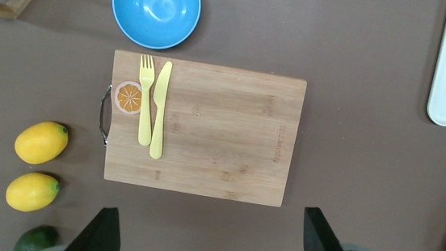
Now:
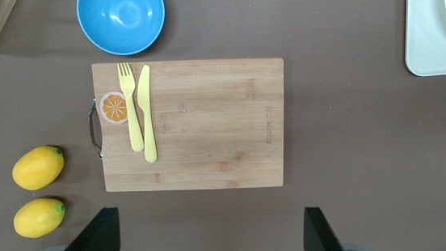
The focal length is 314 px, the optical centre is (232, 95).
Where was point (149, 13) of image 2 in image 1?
[184, 11]
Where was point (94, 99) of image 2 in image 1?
[111, 86]
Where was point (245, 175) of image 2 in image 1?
[245, 189]
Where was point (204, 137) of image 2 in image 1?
[213, 144]
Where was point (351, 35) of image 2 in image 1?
[379, 71]
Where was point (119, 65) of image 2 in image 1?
[142, 56]
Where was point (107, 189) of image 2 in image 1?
[105, 177]
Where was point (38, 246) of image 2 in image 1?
[26, 220]
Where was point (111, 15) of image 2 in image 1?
[145, 6]
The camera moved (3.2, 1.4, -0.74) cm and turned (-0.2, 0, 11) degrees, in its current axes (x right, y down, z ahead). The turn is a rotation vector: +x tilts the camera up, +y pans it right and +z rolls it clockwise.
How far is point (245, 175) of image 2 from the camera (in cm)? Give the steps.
Same point in image 1: (245, 189)
Lens distortion: small
Without the rotation = (245, 189) rotated by (0.2, 0, -11) degrees = (263, 184)
Disparity in x = 263 − 245 = 18 px
Pixels from centre = 263 − 232 = 31 px
Depth = (focal length × move right − pixels from centre × move ahead) ÷ disparity = (314 × 3.2 − 31 × (-0.74)) ÷ 18 = (1004.8 − (-22.94)) ÷ 18 = 1027.74 ÷ 18 = 57.1 cm
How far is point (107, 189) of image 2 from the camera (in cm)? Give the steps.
Same point in image 1: (105, 177)
Lens distortion: small
Without the rotation = (105, 177) rotated by (0.2, 0, -11) degrees = (123, 199)
Disparity in x = 123 − 107 = 16 px
Pixels from centre = 123 − 232 = -109 px
Depth = (focal length × move right − pixels from centre × move ahead) ÷ disparity = (314 × 3.2 − (-109) × (-0.74)) ÷ 16 = (1004.8 − 80.66) ÷ 16 = 924.14 ÷ 16 = 57.8 cm
